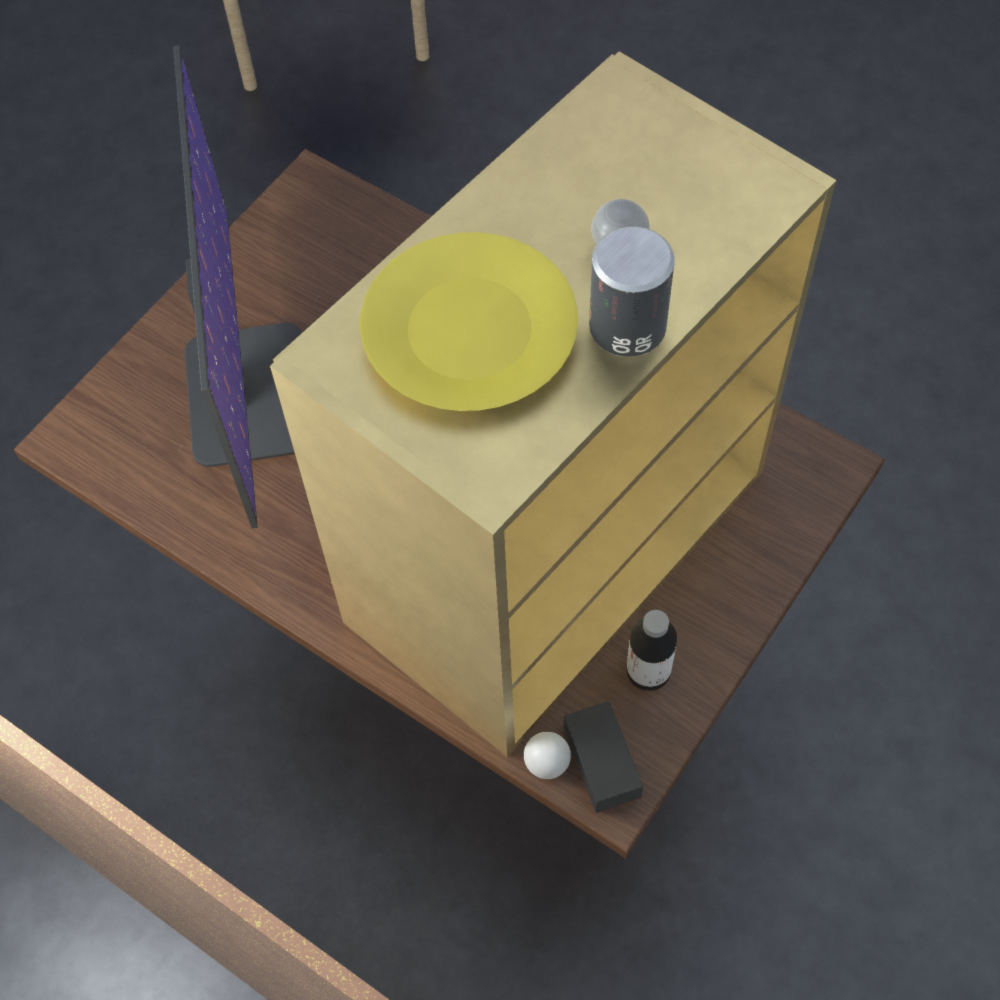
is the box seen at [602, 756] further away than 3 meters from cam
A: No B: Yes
A
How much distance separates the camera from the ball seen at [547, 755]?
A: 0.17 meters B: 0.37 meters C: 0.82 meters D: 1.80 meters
D
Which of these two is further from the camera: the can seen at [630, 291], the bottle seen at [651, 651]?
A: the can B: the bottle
B
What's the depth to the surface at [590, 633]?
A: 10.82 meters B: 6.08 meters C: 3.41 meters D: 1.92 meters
D
